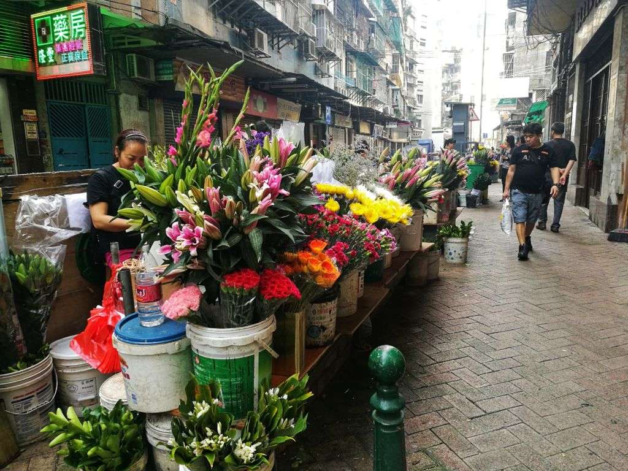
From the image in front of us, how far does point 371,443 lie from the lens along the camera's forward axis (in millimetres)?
2711

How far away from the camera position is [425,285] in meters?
5.82

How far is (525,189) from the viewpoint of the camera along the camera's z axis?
6.91 m

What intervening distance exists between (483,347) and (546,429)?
3.97ft

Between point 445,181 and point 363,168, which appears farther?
point 445,181

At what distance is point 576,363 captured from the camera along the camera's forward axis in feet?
11.9

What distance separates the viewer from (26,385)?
2.69 meters

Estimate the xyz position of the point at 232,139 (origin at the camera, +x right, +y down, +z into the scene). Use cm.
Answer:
(-48, -57, 270)

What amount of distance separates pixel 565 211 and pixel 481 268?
6.55m

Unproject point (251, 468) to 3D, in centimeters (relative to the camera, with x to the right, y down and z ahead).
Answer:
(-26, 99, 195)

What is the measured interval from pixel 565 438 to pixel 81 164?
10.2 meters

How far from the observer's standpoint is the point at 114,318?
2.94m

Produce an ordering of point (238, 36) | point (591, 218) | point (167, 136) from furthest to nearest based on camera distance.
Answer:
point (238, 36)
point (167, 136)
point (591, 218)

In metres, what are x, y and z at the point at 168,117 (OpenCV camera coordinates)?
(-3.97, -3.22, 12.49)

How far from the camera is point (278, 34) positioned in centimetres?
1867

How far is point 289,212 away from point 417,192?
114 inches

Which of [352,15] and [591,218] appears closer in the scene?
[591,218]

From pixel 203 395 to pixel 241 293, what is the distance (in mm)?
487

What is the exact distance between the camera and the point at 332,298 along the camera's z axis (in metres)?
2.97

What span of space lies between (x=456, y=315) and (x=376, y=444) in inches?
125

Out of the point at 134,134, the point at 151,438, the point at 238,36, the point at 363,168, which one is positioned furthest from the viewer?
the point at 238,36

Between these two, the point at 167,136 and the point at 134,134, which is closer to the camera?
the point at 134,134

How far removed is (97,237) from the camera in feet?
11.3
